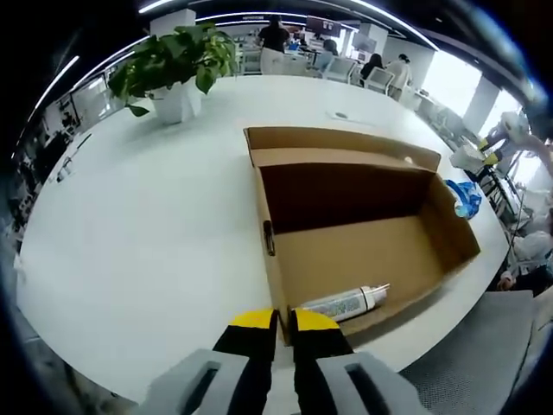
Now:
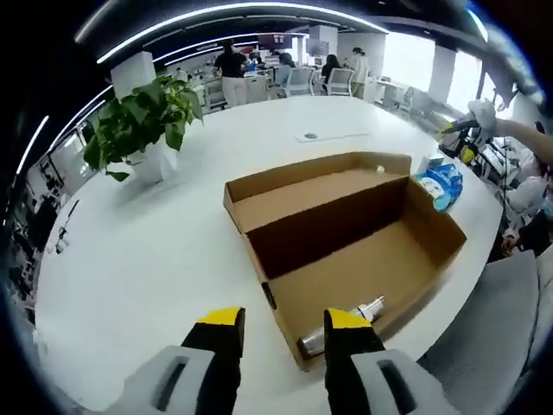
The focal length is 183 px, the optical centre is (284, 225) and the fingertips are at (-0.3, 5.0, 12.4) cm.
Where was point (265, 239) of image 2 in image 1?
[279, 182]
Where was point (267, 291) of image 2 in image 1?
[267, 234]
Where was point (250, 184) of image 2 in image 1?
[272, 135]
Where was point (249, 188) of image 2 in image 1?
[270, 138]
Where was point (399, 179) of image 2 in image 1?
[426, 171]
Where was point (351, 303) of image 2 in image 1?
[356, 282]
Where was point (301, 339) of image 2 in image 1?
[293, 308]
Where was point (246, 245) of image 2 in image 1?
[256, 181]
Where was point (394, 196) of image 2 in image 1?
[417, 188]
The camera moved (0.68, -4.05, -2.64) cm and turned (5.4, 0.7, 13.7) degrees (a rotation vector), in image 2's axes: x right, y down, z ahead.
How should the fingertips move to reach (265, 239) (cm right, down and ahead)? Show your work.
Same point in image 1: (279, 182)
Lens distortion: small
With the camera's turn undone = (279, 182) rotated by (-5.4, -0.7, -13.7) degrees = (269, 202)
Disparity in y = 202 − 239 = -37 px
Pixels from centre = 202 − 225 = -23 px
Depth = (focal length × move down − pixels from centre × move ahead) ÷ disparity = (183 × (-4.05) − (-23) × (-2.64)) ÷ (-37) = (-741.15 − 60.72) ÷ (-37) = -801.87 ÷ (-37) = 21.7 cm
Right of the camera = (x − centre x) × depth ÷ focal length = (265 − 284) × 21.7 ÷ 183 = -2.3 cm
Down from the camera = (y − centre y) × depth ÷ focal length = (239 − 225) × 21.7 ÷ 183 = 1.7 cm
From the fingertips = (right, down, depth) − fingertips = (-2.3, 1.7, 21.7) − (-0.3, 5.0, 12.4) = (-2.0, -3.3, 9.3) cm
Would the fingertips close on that exact spot? no
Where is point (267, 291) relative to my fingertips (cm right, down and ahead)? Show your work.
Same point in image 1: (267, 234)
Lens distortion: too large to triangulate
Estimated depth ≈ 16.6 cm
Right of the camera ≈ -1.7 cm
Down from the camera ≈ 6.3 cm
From the fingertips = (right, down, depth) − fingertips = (-1.7, 6.3, 16.6) − (-0.3, 5.0, 12.4) = (-1.4, 1.3, 4.2) cm
Would the fingertips close on that exact spot? no
